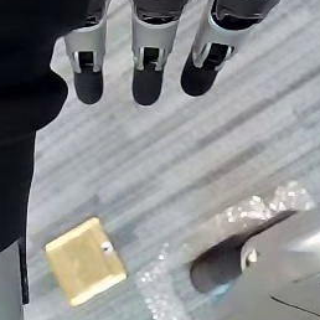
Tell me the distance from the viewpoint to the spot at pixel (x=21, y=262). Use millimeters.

71

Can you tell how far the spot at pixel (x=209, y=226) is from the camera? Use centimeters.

61.3

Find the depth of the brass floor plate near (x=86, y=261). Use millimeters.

631

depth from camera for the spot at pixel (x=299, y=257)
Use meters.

0.288

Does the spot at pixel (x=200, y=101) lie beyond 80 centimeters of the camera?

no

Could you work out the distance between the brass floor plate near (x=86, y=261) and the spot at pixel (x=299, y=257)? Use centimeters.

42.2

